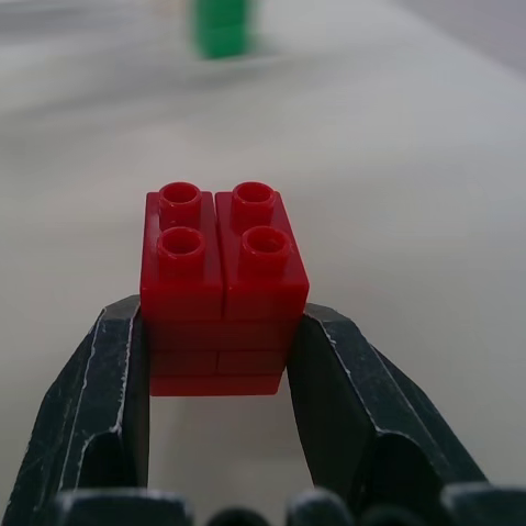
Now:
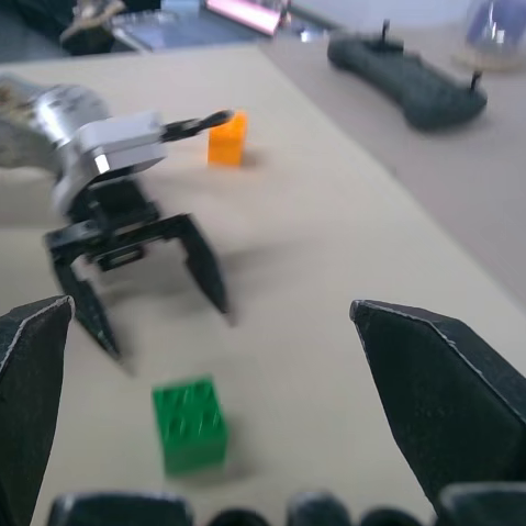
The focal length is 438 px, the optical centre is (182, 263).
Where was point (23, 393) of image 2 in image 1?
on the gripper
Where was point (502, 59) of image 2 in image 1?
out of view
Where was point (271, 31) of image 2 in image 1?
out of view
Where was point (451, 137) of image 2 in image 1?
out of view
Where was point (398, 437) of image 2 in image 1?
on the gripper
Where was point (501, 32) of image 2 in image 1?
out of view
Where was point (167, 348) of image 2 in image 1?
[87, 144]
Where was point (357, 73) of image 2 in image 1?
out of view
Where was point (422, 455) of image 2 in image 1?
on the gripper
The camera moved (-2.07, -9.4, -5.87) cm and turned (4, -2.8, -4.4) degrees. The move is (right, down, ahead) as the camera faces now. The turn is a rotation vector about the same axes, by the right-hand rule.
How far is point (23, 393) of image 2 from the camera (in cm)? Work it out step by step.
Same point in image 1: it moves with the camera, so can't triangulate
Depth ≈ 7.2 cm
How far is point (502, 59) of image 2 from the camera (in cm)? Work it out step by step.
Same point in image 1: out of view, so can't triangulate
Depth ≈ 55.6 cm
